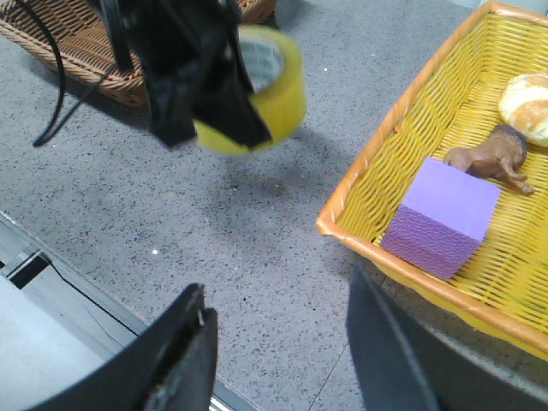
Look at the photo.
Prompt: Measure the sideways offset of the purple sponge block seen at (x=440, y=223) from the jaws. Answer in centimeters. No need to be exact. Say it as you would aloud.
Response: Right by twelve centimetres

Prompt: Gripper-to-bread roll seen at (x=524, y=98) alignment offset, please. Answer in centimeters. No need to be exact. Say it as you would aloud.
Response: Right by twenty-four centimetres, then up by one centimetre

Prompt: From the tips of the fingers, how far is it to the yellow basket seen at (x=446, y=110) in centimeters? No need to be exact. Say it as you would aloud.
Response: Forty centimetres

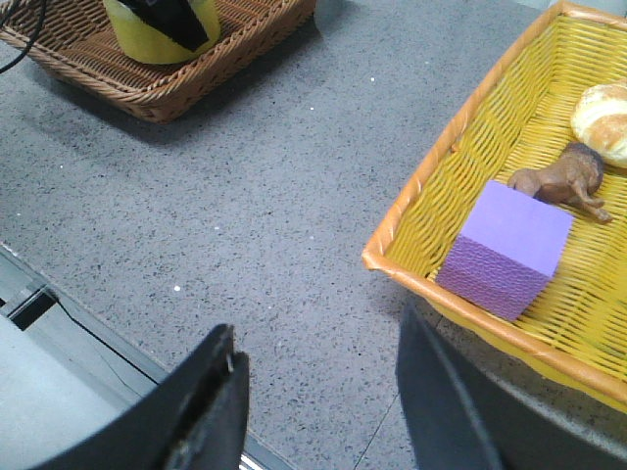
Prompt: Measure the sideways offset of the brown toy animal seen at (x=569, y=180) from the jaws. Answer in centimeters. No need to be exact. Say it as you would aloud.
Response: Right by twenty centimetres

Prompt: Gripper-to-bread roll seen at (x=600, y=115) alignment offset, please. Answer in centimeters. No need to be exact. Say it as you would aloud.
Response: Right by twenty-four centimetres, then up by one centimetre

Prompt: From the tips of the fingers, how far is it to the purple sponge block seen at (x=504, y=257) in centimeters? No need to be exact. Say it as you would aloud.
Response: Twenty-two centimetres

